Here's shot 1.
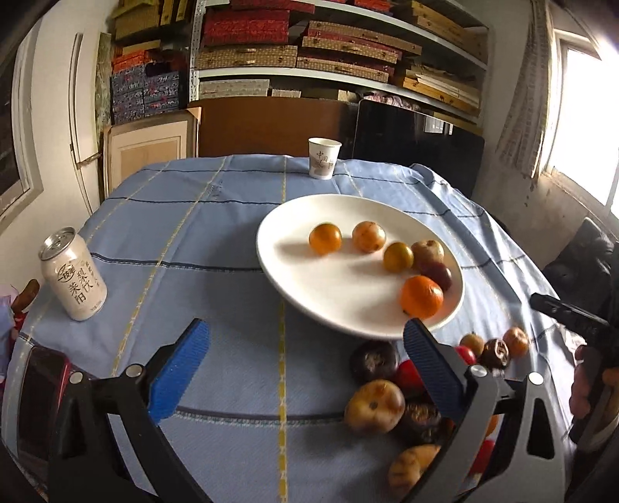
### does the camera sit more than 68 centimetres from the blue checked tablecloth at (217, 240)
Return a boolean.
false

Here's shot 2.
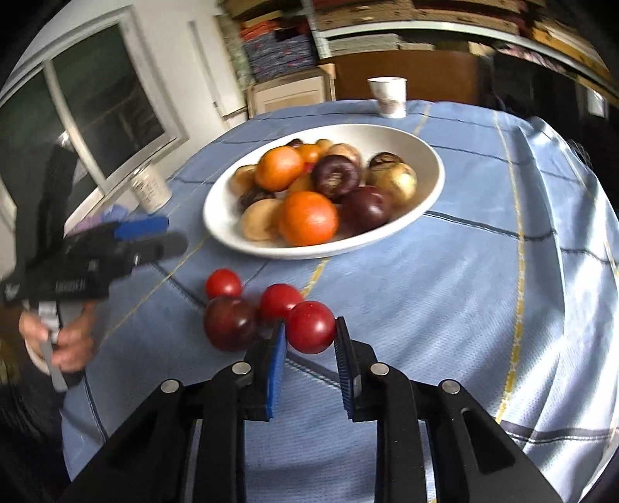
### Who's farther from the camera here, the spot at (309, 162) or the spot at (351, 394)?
the spot at (309, 162)

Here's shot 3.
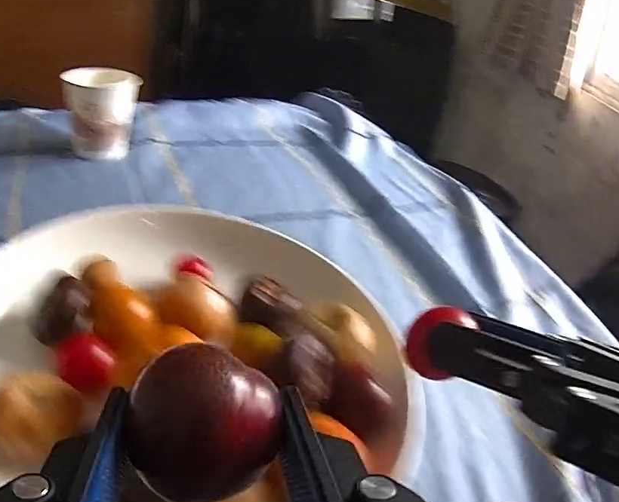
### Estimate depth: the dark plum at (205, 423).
9.4 centimetres

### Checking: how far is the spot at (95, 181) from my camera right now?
39.9 centimetres

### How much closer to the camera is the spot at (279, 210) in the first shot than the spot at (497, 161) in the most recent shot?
127.3 centimetres

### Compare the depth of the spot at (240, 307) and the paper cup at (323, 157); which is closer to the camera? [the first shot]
the spot at (240, 307)

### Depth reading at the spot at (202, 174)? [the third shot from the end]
48.5 centimetres

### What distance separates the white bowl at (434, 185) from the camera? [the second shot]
17.3 centimetres

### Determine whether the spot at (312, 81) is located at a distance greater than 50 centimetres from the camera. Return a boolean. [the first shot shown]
true

